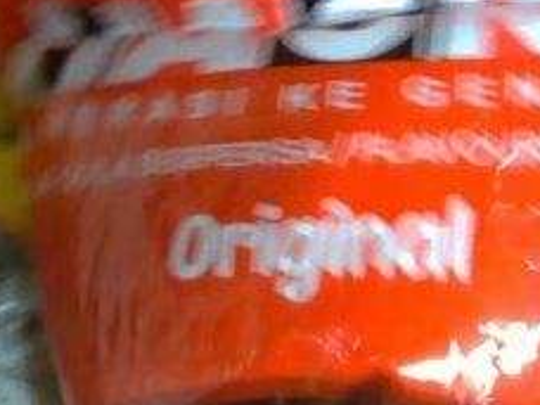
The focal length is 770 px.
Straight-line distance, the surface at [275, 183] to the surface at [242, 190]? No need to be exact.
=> 4 mm
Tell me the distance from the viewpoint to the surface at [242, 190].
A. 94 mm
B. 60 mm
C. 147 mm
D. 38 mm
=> A
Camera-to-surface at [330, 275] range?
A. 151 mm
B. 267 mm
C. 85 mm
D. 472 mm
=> C
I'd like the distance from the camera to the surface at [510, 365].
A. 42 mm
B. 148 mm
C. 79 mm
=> C
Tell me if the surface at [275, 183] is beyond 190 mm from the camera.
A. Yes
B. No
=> B
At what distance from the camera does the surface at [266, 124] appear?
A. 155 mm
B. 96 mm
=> B
